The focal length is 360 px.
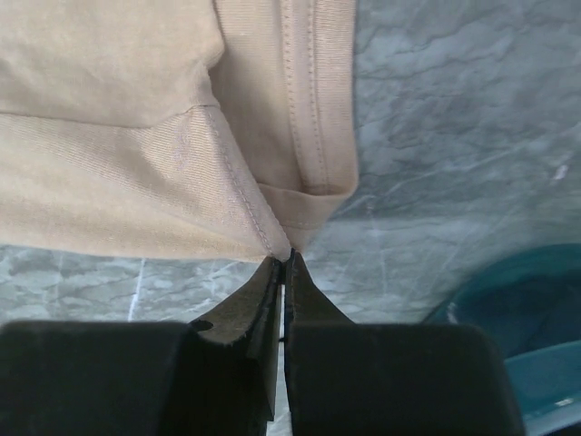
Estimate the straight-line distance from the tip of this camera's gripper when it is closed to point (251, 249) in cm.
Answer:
2.5

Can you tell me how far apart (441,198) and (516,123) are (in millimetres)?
42

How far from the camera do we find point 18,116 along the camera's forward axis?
0.142m

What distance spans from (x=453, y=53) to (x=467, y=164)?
0.048m

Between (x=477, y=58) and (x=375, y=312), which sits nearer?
(x=477, y=58)

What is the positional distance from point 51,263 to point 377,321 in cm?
18.2

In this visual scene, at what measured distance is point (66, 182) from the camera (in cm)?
15.5

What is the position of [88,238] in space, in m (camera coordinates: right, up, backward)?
(-0.102, -0.011, -0.172)

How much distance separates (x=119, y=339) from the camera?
3.3cm

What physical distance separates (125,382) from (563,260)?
0.215m

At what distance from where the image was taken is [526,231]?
17.3 centimetres

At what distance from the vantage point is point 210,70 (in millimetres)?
133

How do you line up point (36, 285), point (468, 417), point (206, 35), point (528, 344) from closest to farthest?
point (468, 417) → point (206, 35) → point (528, 344) → point (36, 285)

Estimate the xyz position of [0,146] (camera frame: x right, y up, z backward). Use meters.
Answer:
(-0.122, 0.029, -0.145)

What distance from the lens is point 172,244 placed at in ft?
0.570

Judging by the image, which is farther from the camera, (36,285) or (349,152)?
(36,285)

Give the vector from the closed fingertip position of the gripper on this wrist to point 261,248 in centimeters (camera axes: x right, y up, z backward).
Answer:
(-1.1, 0.4, -1.4)

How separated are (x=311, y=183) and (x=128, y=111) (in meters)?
0.081

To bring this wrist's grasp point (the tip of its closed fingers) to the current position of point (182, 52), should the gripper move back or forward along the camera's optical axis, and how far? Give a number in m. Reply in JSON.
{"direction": "back", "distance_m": 0.021}

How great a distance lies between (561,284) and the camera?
7.24 inches

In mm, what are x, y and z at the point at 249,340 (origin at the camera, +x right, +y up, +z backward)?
(-8, -21, -60)

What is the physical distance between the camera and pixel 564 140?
0.478 ft

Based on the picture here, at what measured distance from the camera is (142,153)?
15.1cm

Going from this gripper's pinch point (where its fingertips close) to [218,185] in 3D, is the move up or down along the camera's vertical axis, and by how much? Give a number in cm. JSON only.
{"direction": "up", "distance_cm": 3.1}

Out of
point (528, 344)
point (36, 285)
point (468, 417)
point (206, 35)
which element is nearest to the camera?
point (468, 417)

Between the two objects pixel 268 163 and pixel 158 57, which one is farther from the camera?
pixel 268 163

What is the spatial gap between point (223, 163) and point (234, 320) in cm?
8.4
